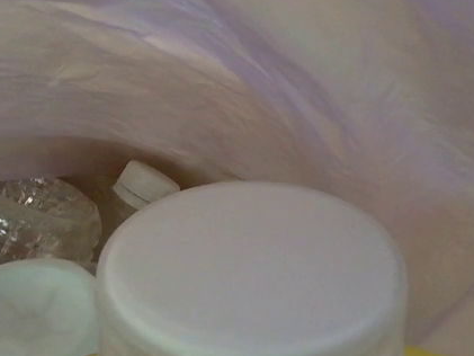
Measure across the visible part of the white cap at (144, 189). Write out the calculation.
Actual size: about 2.2 cm
Edge pixels: (134, 207), (157, 170)
Size in pixels = sqrt((157 - 134)^2 + (207 - 170)^2) = 44 px
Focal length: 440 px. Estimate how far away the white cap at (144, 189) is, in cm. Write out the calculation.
Distance = focal length * actual size / size in pixels = 440 * 2.2 / 44 = 22.0 cm
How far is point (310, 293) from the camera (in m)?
0.06
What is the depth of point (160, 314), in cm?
5.6
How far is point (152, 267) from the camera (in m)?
0.06
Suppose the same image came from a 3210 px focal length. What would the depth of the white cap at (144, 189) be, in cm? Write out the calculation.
Distance = focal length * actual size / size in pixels = 3210 * 2.2 / 44 = 160.5 cm
